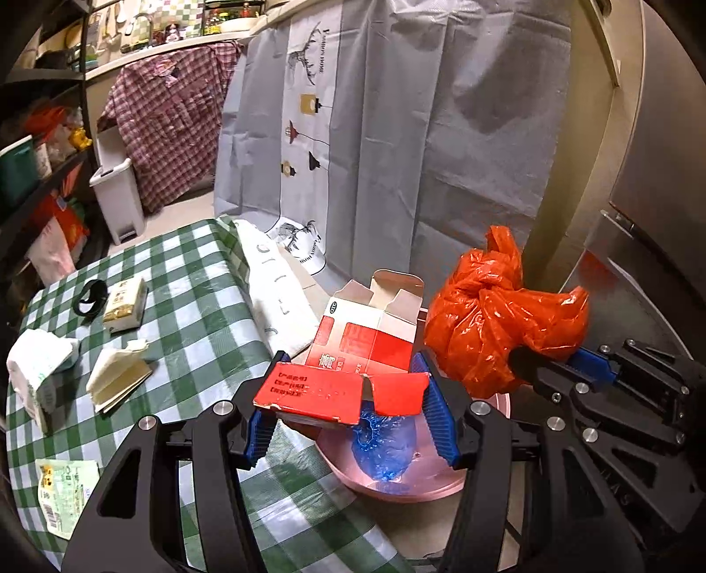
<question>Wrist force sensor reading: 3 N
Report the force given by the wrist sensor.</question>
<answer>The wrist force sensor reads 3 N.</answer>
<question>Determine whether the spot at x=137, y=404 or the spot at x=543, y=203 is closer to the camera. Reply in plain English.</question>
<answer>Between the spot at x=543, y=203 and the spot at x=137, y=404, the nearer to the camera turns out to be the spot at x=137, y=404.</answer>
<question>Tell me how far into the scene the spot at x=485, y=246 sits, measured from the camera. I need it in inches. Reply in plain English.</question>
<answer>Seen from the camera, the spot at x=485, y=246 lies at a depth of 12.9 inches.</answer>
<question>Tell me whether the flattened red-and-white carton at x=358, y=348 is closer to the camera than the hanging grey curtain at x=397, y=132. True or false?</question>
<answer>true</answer>
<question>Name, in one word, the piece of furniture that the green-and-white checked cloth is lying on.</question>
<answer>Table</answer>
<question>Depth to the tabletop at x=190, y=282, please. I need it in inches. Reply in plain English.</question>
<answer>Measured from the camera, the tabletop at x=190, y=282 is 12.3 inches away.</answer>
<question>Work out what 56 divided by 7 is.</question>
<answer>56 divided by 7 is 8.</answer>
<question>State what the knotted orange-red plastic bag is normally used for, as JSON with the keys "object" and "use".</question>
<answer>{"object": "plastic bag", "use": "carrying or holding things"}</answer>
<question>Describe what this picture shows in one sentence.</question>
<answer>A black gripper with blue pads holds an open red-and-white carton over a pink basin, beside a table with a green-and-white checked cover and in front of a hanging grey curtain.</answer>
